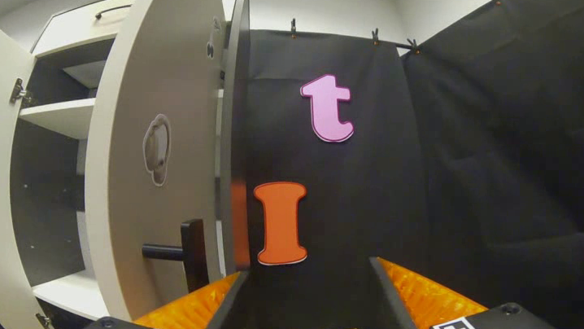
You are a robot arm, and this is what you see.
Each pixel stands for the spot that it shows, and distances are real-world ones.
| line length point 347,91 to point 336,285 | 80.3 cm |
| line length point 103,25 to point 137,30 | 43.8 cm |
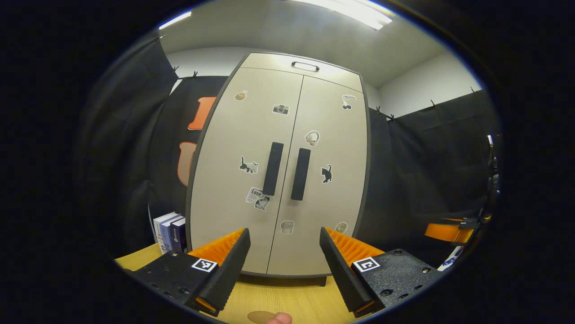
| line length point 368,260 to point 331,201 | 33.9 cm |
| line length point 271,168 to point 384,220 | 103.5 cm |
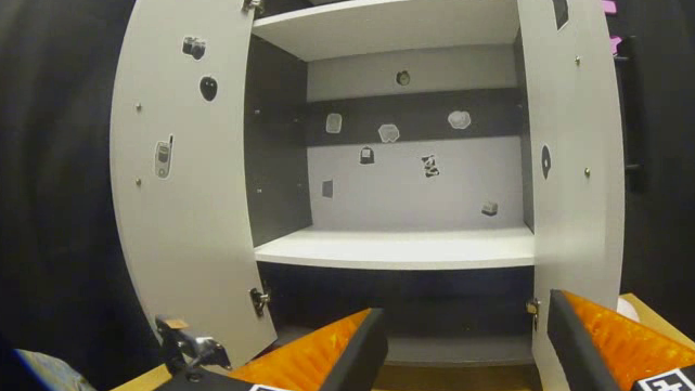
| line length point 487,151 to point 642,287 | 74.5 cm |
| line length point 163,231 to point 608,303 | 48.2 cm |
